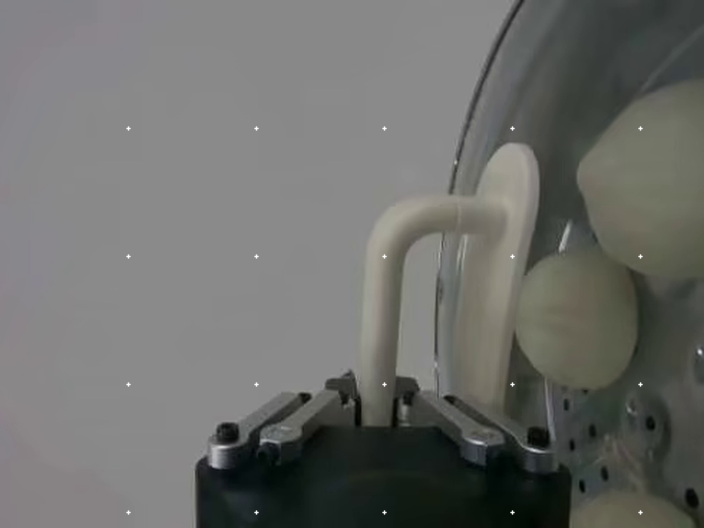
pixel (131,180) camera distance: 0.48 m
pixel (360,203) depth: 0.50 m
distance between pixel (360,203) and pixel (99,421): 0.39 m
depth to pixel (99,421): 0.54 m
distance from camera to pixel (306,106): 0.48 m
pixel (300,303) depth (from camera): 0.52 m
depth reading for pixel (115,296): 0.51 m
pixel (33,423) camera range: 0.54 m
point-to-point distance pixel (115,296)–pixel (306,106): 0.29 m
